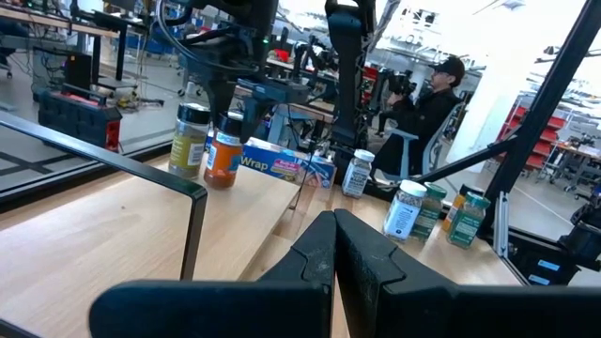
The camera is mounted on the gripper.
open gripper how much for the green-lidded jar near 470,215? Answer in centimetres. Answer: 4.9 centimetres
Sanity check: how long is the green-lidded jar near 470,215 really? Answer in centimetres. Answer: 11.1 centimetres
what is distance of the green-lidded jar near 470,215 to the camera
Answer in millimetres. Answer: 607 millimetres
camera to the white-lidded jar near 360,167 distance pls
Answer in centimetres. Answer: 68.2 centimetres
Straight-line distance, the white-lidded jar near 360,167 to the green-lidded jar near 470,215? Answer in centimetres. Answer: 24.3 centimetres
